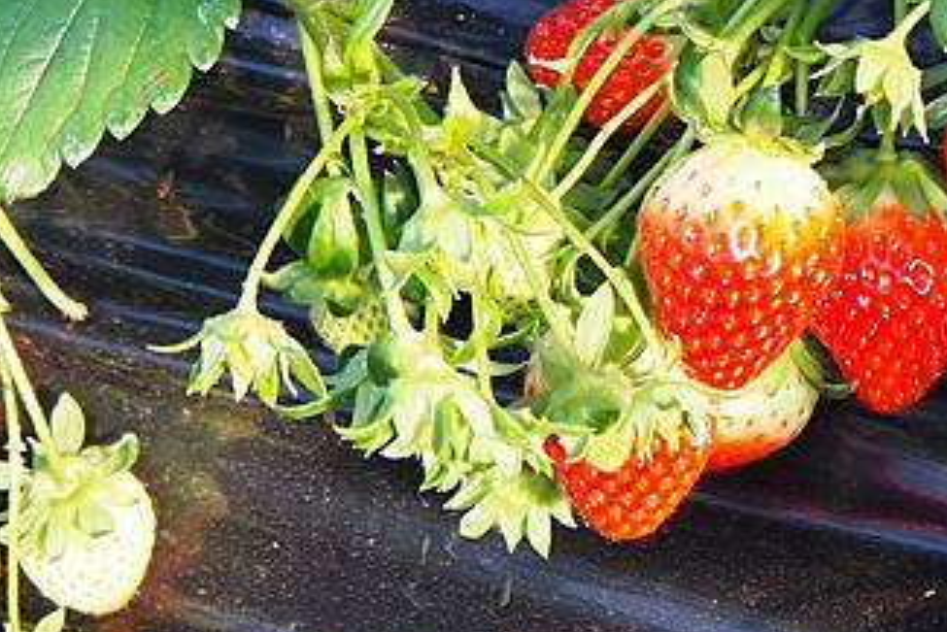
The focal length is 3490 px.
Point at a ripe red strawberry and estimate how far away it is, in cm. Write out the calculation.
Pixel: (904, 295)
Opposite edges: (878, 412), (928, 173)
Apparent size = sqrt((928 - 878)**2 + (412 - 173)**2) = 244 px
Real size ~ 4.1 cm
Depth = focal length * real size / apparent size = 3490 * 4.1 / 244 = 58.6 cm
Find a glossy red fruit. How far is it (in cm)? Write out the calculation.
Pixel: (738, 254)
Opposite edges: (715, 385), (756, 141)
Apparent size = sqrt((756 - 715)**2 + (385 - 141)**2) = 247 px
Real size ~ 4.0 cm
Depth = focal length * real size / apparent size = 3490 * 4.0 / 247 = 56.5 cm
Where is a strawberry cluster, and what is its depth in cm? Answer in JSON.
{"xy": [686, 231], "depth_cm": 55.3}
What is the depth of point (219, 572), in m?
0.639
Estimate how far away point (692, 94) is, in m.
0.552
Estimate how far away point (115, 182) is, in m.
0.657
